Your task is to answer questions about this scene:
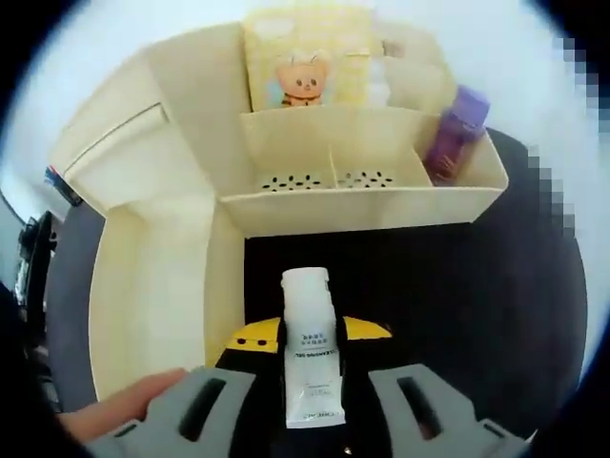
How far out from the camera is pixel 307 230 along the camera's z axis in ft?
0.50

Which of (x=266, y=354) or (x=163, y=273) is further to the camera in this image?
(x=163, y=273)

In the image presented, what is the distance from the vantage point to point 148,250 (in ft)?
0.51

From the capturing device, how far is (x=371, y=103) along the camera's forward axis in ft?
0.48

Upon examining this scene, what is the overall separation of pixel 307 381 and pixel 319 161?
0.17 m

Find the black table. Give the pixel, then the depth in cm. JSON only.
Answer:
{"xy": [457, 296], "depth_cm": 12.1}

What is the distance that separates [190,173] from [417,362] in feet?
0.61

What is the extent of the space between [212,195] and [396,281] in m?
0.14

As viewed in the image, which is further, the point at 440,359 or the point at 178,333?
the point at 178,333

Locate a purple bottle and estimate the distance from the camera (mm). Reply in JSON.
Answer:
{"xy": [456, 135], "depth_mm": 101}

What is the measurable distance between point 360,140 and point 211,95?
116 millimetres

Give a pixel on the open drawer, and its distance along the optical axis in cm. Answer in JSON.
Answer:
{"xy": [367, 196], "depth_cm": 11.3}

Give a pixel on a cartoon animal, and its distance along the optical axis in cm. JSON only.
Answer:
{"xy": [305, 62], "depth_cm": 12.9}

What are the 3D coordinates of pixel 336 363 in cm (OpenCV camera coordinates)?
(1.6, 7.2, 9.1)

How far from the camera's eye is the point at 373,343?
0.241 feet

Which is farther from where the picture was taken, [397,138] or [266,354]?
[397,138]

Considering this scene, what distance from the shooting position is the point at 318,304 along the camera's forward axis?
102mm

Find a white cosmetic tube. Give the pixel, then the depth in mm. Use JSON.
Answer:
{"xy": [310, 348], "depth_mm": 92}

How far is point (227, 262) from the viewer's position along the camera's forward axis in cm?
12.1

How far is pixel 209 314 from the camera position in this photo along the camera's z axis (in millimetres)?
86

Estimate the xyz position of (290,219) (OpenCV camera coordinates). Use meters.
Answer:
(-0.012, -0.006, 0.137)

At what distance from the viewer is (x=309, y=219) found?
138 millimetres
